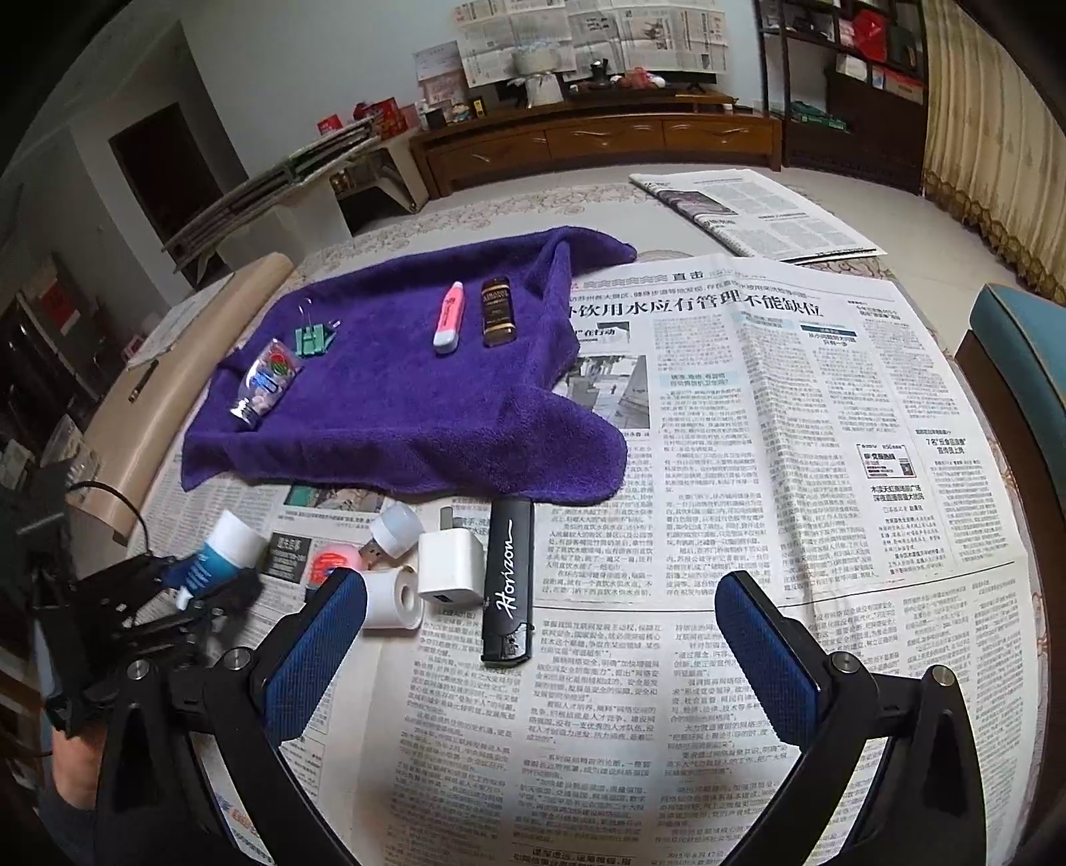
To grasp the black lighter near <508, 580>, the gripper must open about 0.8 in.
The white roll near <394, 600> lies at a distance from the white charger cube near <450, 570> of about 1.1 in.
